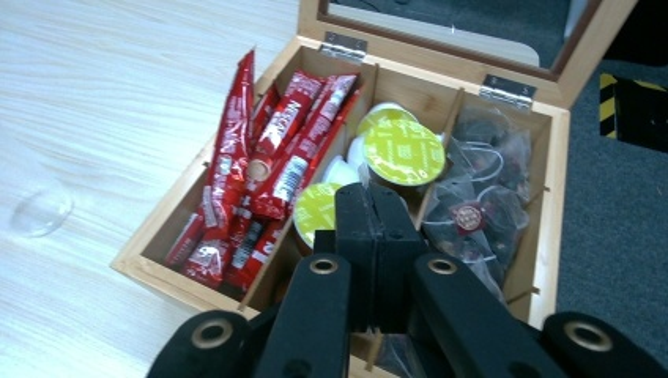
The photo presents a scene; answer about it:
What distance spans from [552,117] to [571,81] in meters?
0.028

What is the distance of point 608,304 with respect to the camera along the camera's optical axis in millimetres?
901

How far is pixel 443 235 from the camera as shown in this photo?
22.3 centimetres

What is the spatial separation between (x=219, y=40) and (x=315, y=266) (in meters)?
0.414

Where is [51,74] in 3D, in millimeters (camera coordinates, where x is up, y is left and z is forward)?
(127, 314, 378)

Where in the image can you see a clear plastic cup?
[40, 211]

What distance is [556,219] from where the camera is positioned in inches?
8.08

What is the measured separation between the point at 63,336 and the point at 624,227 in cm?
131.9

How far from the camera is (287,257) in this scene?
0.214m

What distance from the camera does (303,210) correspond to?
0.192 m

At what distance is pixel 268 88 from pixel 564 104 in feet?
0.731

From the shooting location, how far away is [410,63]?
0.913 ft

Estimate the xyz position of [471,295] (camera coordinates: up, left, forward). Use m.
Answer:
(-0.020, -0.026, 0.065)

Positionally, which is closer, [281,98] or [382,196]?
[382,196]

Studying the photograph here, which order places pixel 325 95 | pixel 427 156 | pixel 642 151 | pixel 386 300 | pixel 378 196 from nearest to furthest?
1. pixel 386 300
2. pixel 378 196
3. pixel 427 156
4. pixel 325 95
5. pixel 642 151

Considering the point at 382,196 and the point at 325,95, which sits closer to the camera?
the point at 382,196

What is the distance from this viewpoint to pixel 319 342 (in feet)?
0.176

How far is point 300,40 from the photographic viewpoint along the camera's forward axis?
29.6cm
